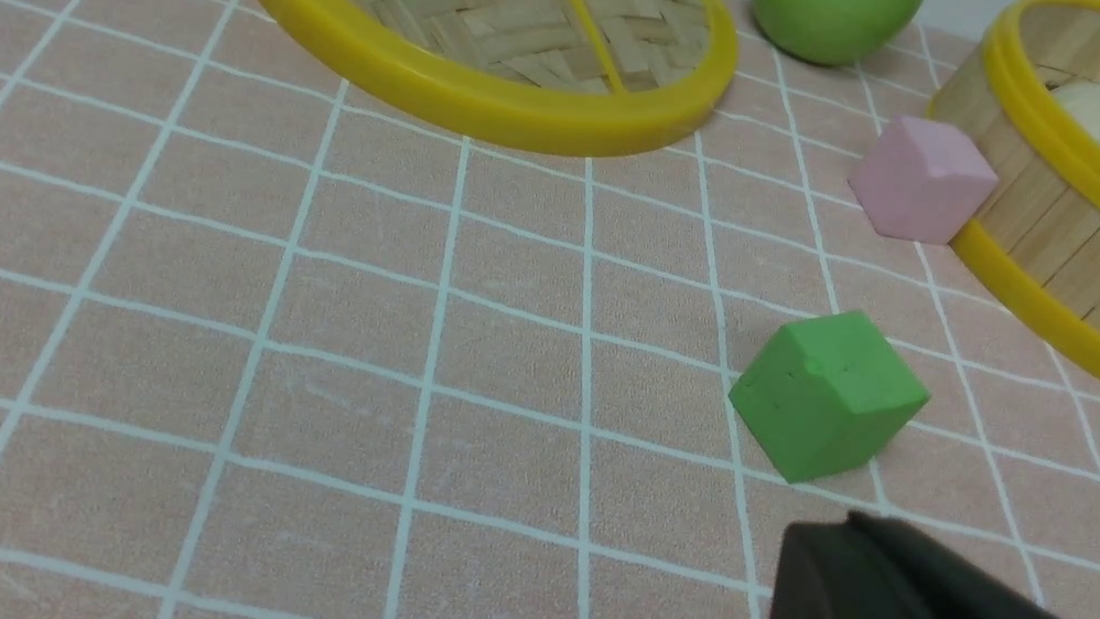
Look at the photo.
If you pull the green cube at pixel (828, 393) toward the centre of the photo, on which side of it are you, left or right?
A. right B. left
B

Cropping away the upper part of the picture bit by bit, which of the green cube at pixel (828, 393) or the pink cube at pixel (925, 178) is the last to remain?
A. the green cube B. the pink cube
A

